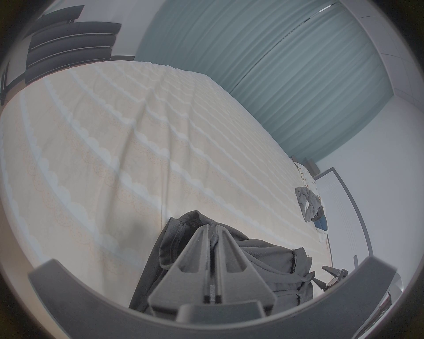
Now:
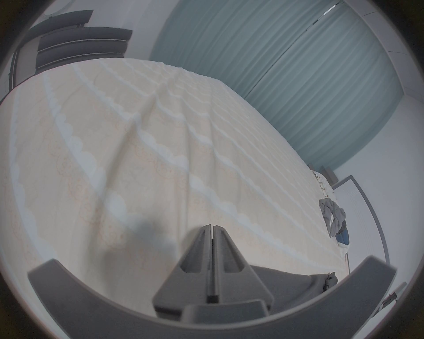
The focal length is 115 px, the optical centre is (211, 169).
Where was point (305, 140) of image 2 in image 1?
[289, 133]
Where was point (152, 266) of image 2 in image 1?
[146, 213]
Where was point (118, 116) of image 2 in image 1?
[119, 121]
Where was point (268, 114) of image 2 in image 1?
[253, 107]
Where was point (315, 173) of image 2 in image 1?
[296, 164]
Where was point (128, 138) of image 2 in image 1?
[129, 138]
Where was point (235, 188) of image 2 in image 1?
[204, 171]
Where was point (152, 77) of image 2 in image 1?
[141, 81]
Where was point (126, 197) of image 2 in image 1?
[131, 174]
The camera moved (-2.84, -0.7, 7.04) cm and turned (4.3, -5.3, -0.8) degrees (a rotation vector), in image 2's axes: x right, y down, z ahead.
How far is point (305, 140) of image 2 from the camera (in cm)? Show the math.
Match in image 1: (289, 133)
Lens distortion: too large to triangulate
Estimated depth ≈ 121.1 cm
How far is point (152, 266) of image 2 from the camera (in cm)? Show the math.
Match in image 1: (146, 213)
Lens distortion: too large to triangulate
Estimated depth ≈ 6.5 cm
